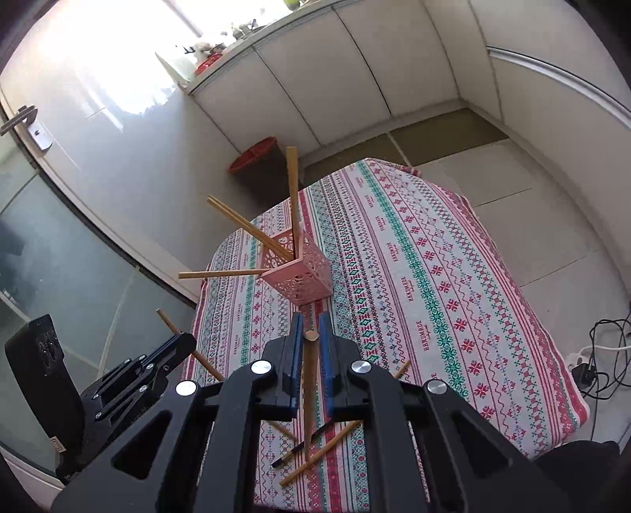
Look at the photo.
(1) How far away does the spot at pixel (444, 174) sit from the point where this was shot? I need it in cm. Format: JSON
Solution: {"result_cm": 75.1}
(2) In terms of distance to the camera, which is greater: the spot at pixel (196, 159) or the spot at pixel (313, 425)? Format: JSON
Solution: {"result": "spot at pixel (196, 159)"}
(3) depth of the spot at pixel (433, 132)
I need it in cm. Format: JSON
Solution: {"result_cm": 92.3}
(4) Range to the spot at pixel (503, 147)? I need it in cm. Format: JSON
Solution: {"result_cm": 65.5}
